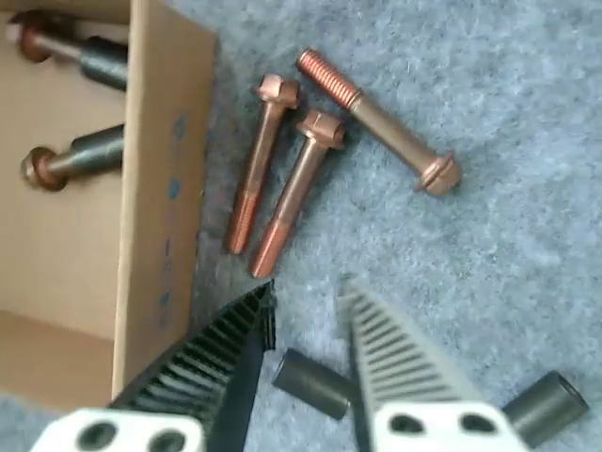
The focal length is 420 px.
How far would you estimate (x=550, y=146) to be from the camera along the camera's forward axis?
0.154 metres

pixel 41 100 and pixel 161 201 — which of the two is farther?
pixel 41 100

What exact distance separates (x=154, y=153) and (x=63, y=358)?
0.381 ft

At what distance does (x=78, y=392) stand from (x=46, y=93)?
131 mm

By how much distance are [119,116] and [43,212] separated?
6.4 cm

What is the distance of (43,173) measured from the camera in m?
0.181

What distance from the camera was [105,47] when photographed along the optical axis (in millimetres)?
169

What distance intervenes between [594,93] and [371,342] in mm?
122

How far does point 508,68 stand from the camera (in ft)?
0.498

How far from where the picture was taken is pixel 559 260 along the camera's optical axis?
0.162 meters

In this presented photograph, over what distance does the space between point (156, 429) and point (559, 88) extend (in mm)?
162

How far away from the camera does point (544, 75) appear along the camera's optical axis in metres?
0.150

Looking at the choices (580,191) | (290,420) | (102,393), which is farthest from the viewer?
(290,420)

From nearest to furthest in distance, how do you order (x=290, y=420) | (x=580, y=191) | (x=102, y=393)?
(x=580, y=191)
(x=102, y=393)
(x=290, y=420)

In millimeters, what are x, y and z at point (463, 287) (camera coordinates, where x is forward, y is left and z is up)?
(173, -66, -25)

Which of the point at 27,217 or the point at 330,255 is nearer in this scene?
the point at 330,255

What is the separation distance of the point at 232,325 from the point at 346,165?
0.294 ft

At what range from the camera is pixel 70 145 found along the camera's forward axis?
17.9cm

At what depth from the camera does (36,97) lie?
19.3 centimetres

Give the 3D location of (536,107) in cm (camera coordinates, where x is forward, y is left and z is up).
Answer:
(15.3, -8.4, 4.2)

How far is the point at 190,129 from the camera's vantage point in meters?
0.167

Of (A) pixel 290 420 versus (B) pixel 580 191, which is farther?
(A) pixel 290 420

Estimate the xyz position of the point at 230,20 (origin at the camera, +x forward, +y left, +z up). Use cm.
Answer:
(17.1, 2.8, 8.3)
